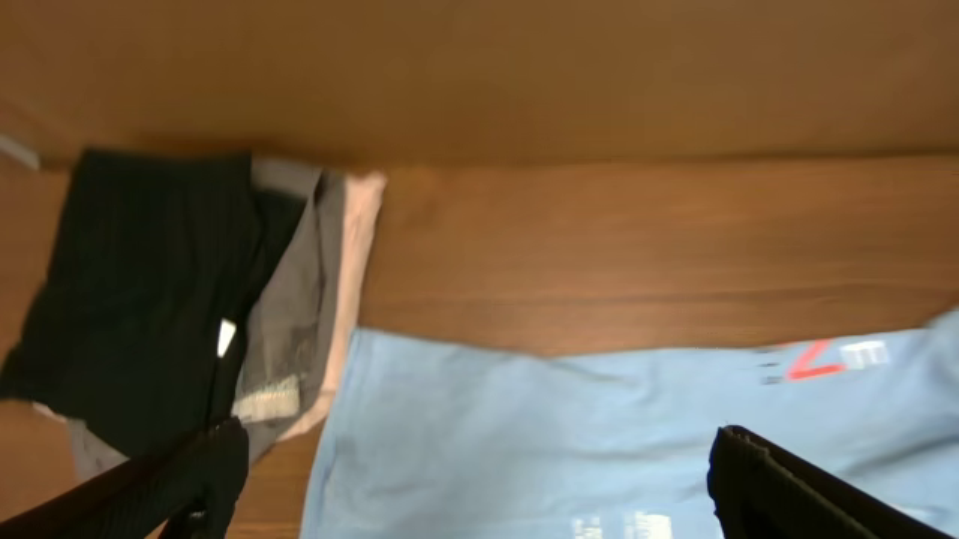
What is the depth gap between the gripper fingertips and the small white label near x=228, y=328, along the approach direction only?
25.3 centimetres

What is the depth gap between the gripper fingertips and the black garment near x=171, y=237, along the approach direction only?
29.1 centimetres

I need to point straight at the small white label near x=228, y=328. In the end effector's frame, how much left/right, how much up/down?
left: 20.0 centimetres; down: 13.8 centimetres

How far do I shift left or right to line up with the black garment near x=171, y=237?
left: 25.0 centimetres

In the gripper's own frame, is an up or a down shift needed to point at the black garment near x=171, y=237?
down

